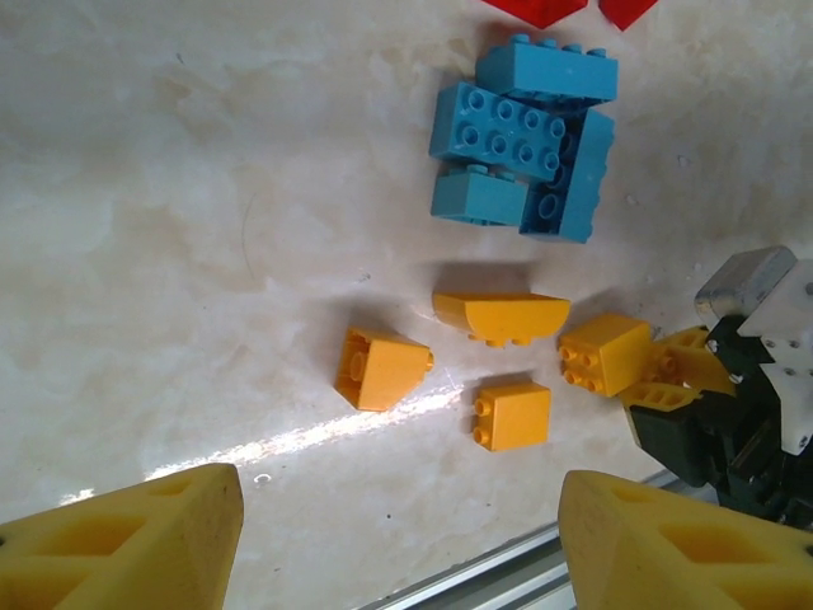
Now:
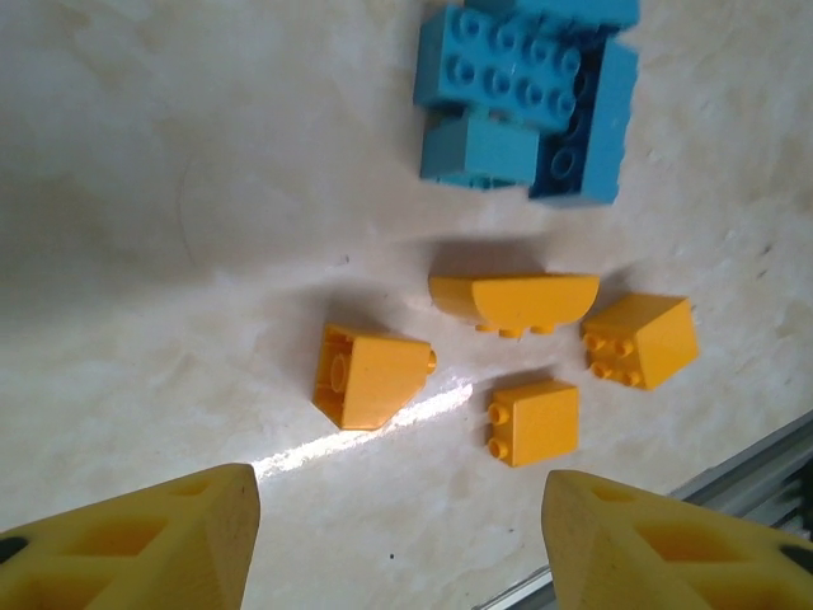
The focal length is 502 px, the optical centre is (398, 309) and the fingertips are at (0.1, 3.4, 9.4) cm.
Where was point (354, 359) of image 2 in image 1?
[370, 356]
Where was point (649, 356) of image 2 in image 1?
[610, 368]
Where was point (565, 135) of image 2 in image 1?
[551, 184]
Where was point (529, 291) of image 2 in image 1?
[511, 310]
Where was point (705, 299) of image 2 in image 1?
[671, 321]
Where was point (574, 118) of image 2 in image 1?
[559, 171]
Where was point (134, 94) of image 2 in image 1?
[216, 147]
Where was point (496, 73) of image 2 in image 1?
[495, 137]
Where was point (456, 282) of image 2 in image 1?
[453, 300]
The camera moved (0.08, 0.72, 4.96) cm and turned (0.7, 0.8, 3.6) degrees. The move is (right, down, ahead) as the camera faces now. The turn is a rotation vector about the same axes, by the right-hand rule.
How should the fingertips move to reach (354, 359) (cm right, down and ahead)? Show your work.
Match in image 1: (370, 356)
Lens distortion: small
Without the rotation = (370, 356) rotated by (-0.7, -0.8, -3.6) degrees = (366, 364)
Disparity in x = 366 - 354 = 12 px
Pixels from centre = 366 - 398 = -32 px
Depth = (focal length * move right - pixels from centre * move ahead) / disparity = (502 * 0.08 - (-32) * 4.96) / 12 = (40.16 - (-158.72)) / 12 = 198.88 / 12 = 16.6 cm
Right of the camera = (x - centre x) * depth / focal length = (354 - 398) * 16.6 / 502 = -1.5 cm
Down from the camera = (y - centre y) * depth / focal length = (359 - 309) * 16.6 / 502 = 1.7 cm
From the fingertips = (right, down, depth) - fingertips = (-1.5, 1.7, 16.6) - (0.1, 3.4, 9.4) = (-1.6, -1.7, 7.2) cm
Between the fingers? no
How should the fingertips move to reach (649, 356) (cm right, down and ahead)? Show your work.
Match in image 1: (610, 368)
Lens distortion: small
Without the rotation = (610, 368) rotated by (-0.7, -0.8, -3.6) degrees = (606, 361)
Disparity in x = 606 - 649 = -43 px
Pixels from centre = 606 - 398 = 208 px
Depth = (focal length * move right - pixels from centre * move ahead) / disparity = (502 * 0.08 - 208 * 4.96) / (-43) = (40.16 - 1031.68) / (-43) = -991.52 / (-43) = 23.1 cm
Right of the camera = (x - centre x) * depth / focal length = (649 - 398) * 23.1 / 502 = 11.6 cm
Down from the camera = (y - centre y) * depth / focal length = (356 - 309) * 23.1 / 502 = 2.2 cm
From the fingertips = (right, down, depth) - fingertips = (11.6, 2.2, 23.1) - (0.1, 3.4, 9.4) = (11.5, -1.2, 13.7) cm
Between the fingers? no
